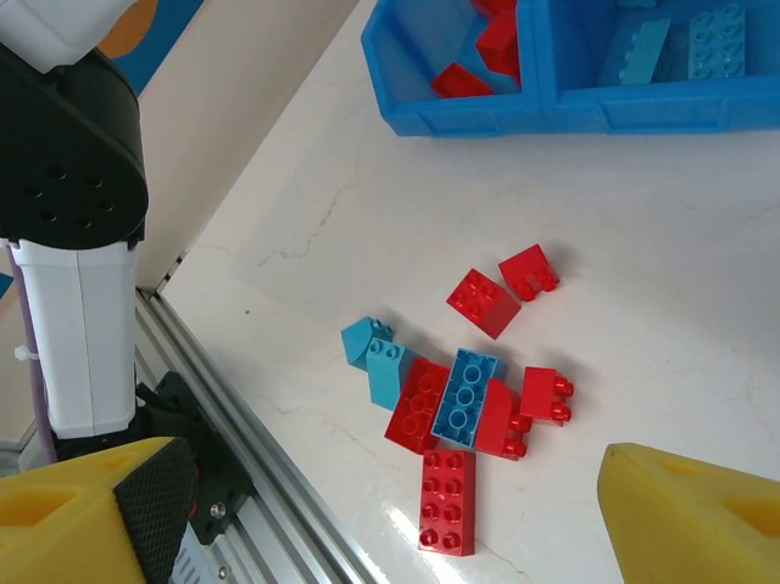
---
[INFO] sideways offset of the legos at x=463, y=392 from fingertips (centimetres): 5.0 right
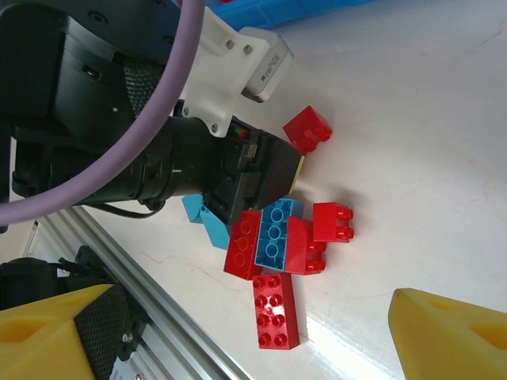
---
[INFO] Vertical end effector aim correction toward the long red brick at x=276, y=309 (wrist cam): down
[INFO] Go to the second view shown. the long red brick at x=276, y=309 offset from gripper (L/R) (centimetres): 1.9 right
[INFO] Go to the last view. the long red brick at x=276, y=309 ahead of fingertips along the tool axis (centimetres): 12.8
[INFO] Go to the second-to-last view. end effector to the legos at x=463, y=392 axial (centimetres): 19.9
